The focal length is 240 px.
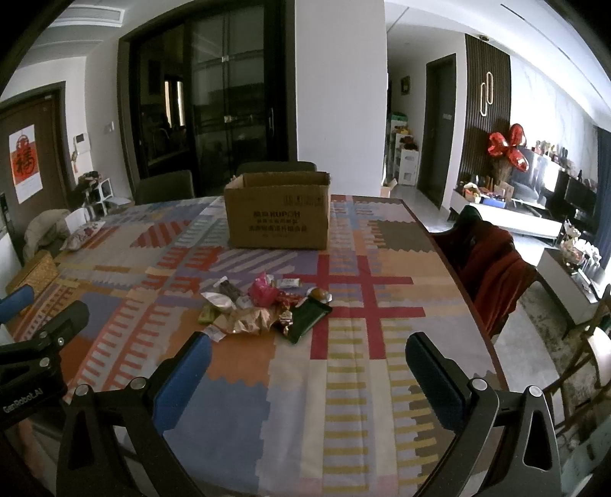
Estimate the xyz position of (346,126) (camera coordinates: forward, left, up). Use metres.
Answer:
(1.355, -0.248, 0.903)

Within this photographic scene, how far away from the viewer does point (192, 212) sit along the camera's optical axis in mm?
779

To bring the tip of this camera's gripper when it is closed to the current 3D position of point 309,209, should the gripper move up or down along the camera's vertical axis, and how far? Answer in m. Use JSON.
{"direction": "up", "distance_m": 0.149}

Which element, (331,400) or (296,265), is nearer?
(331,400)

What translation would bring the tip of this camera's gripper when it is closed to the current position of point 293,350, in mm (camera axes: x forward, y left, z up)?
(202, 25, -91)

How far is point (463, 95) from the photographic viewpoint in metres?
1.627

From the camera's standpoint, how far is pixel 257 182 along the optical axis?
59.6 cm

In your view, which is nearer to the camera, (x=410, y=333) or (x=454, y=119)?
(x=410, y=333)

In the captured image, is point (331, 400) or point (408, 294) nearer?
point (331, 400)

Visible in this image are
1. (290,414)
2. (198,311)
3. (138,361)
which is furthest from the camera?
(198,311)

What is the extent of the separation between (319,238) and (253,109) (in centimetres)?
142.4

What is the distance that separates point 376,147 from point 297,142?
1.767 ft

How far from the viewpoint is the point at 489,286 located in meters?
0.412

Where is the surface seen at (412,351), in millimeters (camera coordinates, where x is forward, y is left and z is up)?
(96, -48, -41)

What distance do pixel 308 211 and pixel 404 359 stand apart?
33.9 cm

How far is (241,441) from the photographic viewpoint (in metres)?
0.214

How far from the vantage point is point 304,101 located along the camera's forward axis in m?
1.266

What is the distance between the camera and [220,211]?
2.513 feet

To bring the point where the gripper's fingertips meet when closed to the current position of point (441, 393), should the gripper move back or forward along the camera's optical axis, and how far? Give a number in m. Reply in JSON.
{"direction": "back", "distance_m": 0.061}

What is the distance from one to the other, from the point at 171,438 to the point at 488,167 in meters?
3.139

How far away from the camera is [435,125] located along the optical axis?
2.709 m

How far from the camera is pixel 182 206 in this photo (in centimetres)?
84.3

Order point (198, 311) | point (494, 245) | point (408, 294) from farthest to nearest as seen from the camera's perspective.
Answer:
point (494, 245)
point (408, 294)
point (198, 311)

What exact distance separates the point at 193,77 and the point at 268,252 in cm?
171.7

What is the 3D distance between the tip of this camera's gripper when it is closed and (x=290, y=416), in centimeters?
19.3

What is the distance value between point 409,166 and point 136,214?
364.4 cm

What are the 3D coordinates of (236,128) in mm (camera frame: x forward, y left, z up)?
(1484, 537, 997)
